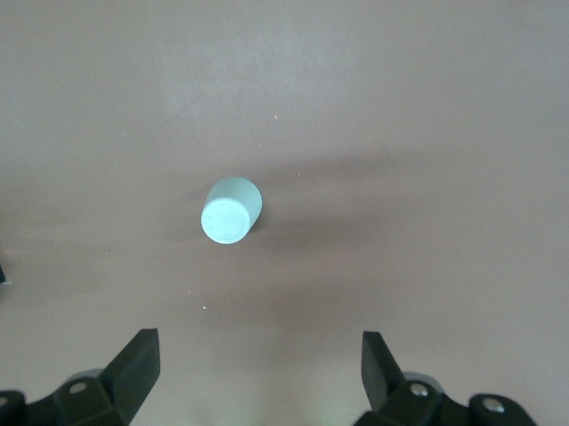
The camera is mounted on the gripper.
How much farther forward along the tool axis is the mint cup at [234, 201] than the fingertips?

237mm

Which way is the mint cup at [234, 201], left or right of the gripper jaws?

left

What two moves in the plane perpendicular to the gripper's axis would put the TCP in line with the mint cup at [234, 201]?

47mm to the left; 47mm up

